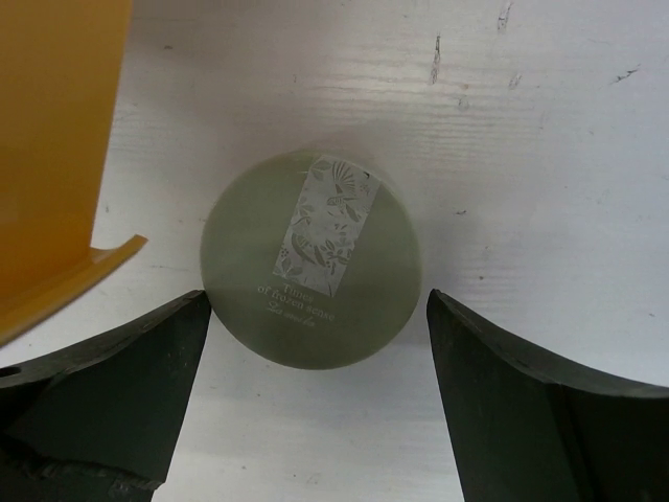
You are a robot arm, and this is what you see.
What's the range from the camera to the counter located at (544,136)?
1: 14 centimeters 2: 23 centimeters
1: 14 centimeters
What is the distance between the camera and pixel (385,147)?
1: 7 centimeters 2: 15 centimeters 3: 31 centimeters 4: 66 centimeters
2: 15 centimeters
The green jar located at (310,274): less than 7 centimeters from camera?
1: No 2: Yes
1: No
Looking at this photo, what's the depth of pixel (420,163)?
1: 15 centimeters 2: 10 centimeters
1: 15 centimeters
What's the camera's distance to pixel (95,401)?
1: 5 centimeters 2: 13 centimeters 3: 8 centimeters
3: 8 centimeters
